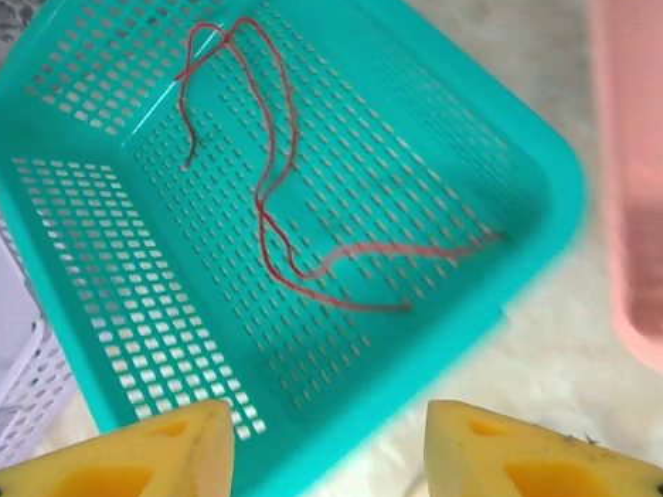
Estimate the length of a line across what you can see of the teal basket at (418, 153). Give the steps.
True size ≈ 26.0 cm
Edge pixels: (80, 384), (401, 3)
Size in pixels = √((401 - 80)² + (384 - 3)²) = 498 px
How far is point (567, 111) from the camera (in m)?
0.31
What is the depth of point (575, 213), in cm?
20.4
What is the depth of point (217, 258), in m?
0.40
